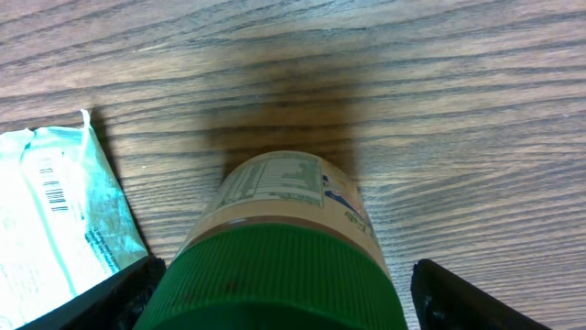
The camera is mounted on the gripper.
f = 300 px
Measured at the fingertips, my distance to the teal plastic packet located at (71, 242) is 0.10 m.
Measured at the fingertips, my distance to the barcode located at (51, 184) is 0.10 m.
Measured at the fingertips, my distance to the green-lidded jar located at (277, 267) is 0.04 m.
